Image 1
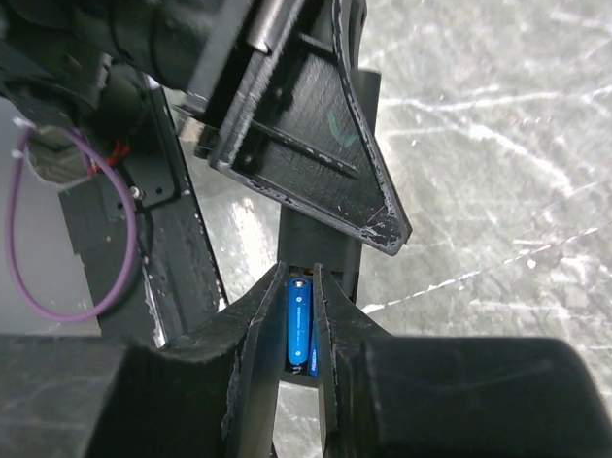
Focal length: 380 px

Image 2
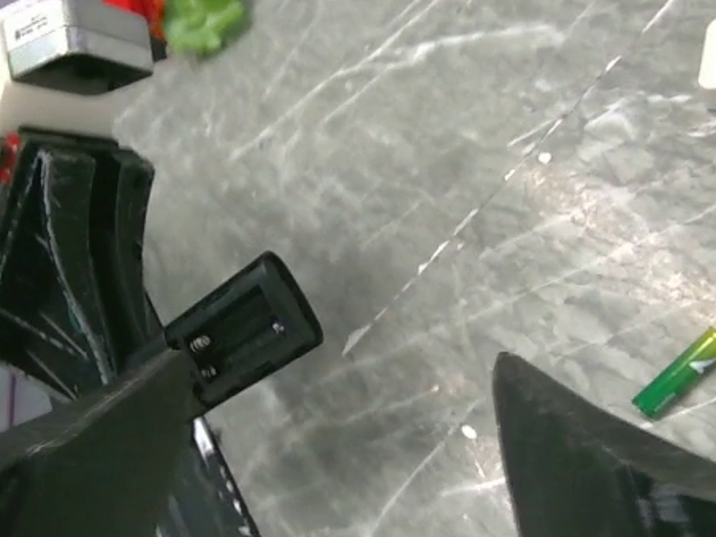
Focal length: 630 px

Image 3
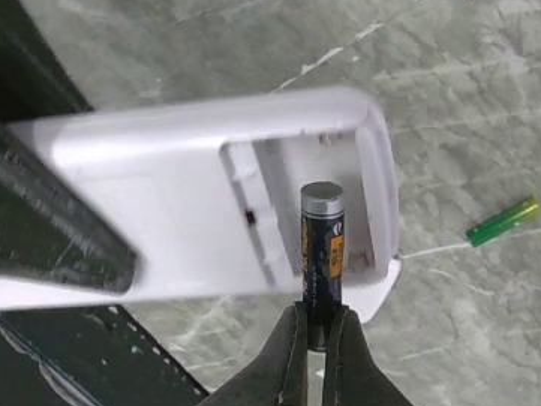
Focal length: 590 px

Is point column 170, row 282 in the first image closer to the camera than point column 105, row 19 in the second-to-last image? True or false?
false
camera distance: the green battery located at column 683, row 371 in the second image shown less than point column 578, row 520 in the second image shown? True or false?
false
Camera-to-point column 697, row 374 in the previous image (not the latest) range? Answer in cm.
24.0 centimetres
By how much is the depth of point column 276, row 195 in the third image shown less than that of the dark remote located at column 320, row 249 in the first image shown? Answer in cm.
4.0 centimetres
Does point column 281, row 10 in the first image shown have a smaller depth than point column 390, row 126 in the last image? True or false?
true
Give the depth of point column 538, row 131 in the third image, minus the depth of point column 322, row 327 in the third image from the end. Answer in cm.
21.7 centimetres
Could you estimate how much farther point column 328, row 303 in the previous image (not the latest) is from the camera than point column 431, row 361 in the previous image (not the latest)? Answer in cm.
5.3 centimetres
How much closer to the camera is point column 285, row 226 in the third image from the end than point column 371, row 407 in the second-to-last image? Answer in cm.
15.1 centimetres
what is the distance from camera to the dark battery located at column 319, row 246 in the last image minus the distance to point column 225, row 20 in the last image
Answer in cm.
-16.2 centimetres
